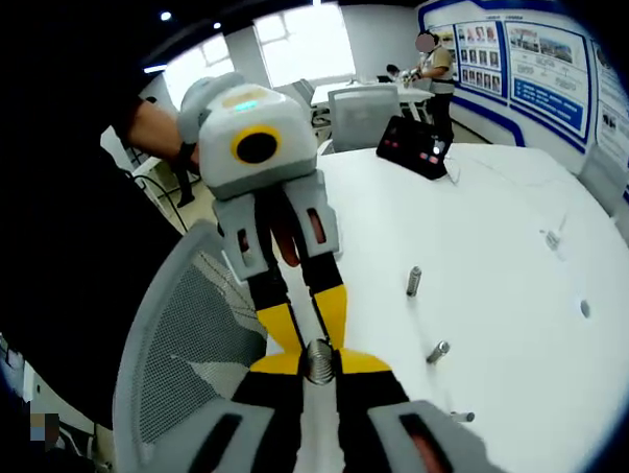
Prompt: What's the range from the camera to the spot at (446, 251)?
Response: Depth: 33 cm.

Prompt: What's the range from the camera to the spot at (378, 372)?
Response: Depth: 7 cm.

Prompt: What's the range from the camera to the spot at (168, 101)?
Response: Depth: 304 cm.

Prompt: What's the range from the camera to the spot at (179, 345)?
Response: Depth: 23 cm.

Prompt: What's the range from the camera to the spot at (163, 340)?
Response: Depth: 21 cm.

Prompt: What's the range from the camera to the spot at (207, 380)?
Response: Depth: 24 cm.

